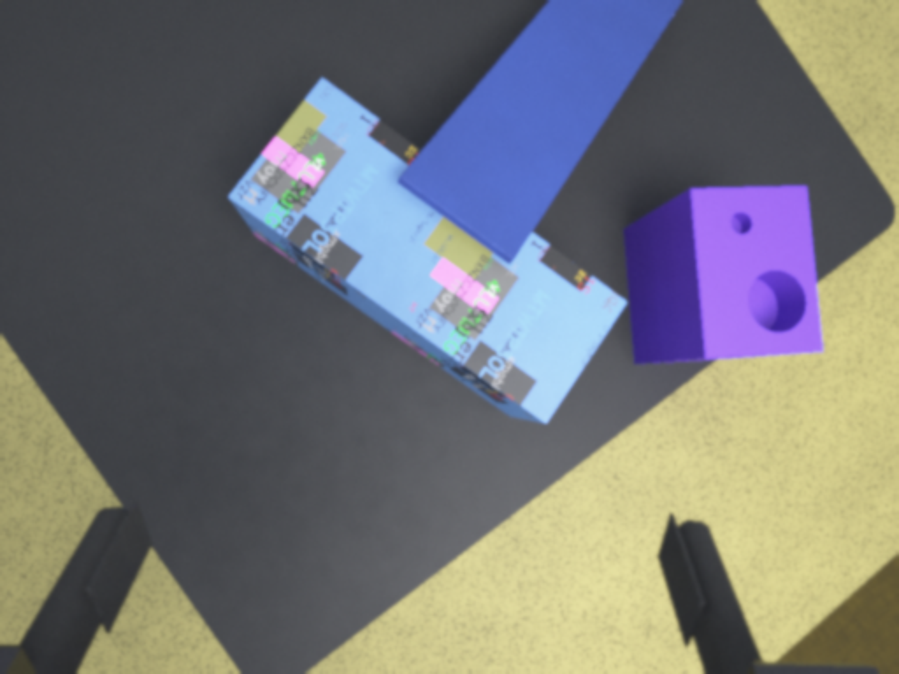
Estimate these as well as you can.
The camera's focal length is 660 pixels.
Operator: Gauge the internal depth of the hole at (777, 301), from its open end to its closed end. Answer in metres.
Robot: Approximately 0.018 meters
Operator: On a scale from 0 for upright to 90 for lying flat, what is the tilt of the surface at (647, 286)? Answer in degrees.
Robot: Approximately 0°
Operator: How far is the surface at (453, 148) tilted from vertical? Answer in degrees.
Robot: Approximately 69°
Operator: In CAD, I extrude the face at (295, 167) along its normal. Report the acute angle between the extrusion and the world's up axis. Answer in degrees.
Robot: Approximately 0°
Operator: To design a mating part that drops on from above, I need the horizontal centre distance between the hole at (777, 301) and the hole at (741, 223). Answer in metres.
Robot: Approximately 0.033 meters
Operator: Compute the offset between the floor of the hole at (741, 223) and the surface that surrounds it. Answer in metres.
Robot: Approximately 0.007 meters
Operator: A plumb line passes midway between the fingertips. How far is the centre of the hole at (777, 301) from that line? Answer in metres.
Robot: Approximately 0.160 meters
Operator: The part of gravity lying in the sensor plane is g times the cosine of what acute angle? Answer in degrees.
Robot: Approximately 81°
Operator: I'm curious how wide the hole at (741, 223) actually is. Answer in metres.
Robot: Approximately 0.009 meters
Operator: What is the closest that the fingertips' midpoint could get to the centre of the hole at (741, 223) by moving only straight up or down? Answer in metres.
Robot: Approximately 0.161 meters
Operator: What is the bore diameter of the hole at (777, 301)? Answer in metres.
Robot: Approximately 0.024 meters
